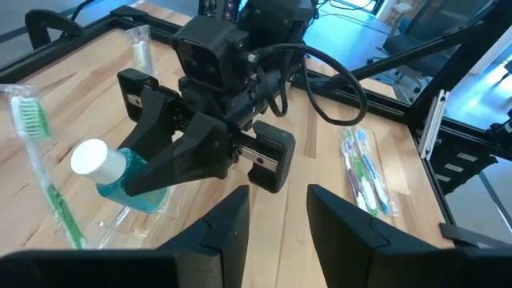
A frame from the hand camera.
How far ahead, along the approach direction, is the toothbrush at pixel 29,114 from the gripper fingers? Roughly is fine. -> 7 cm
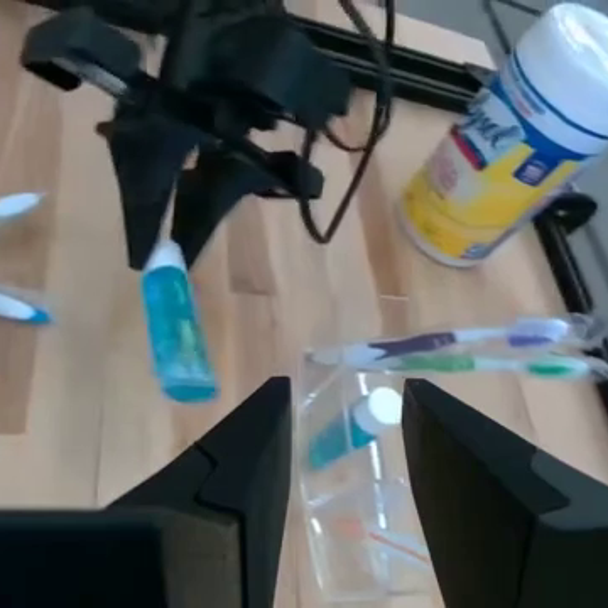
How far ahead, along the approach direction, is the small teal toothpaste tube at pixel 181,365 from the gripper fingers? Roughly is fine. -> 13 cm
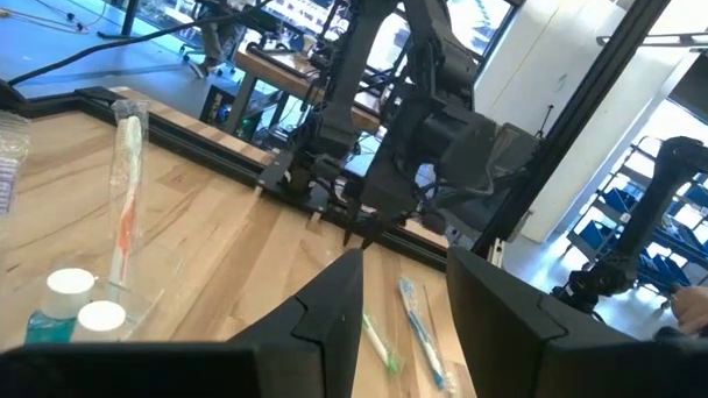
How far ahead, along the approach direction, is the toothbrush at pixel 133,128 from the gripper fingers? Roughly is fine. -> 20 cm
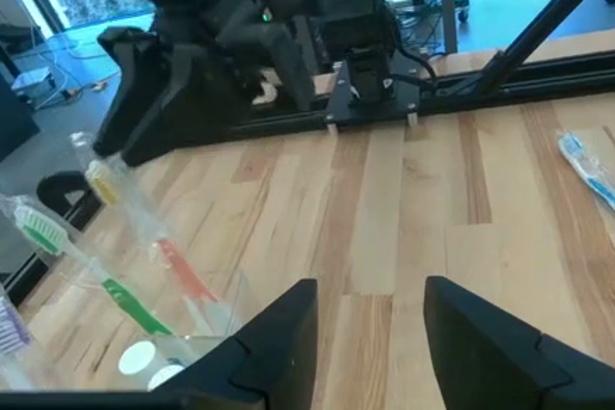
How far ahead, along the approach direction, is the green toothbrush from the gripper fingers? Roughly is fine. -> 13 cm
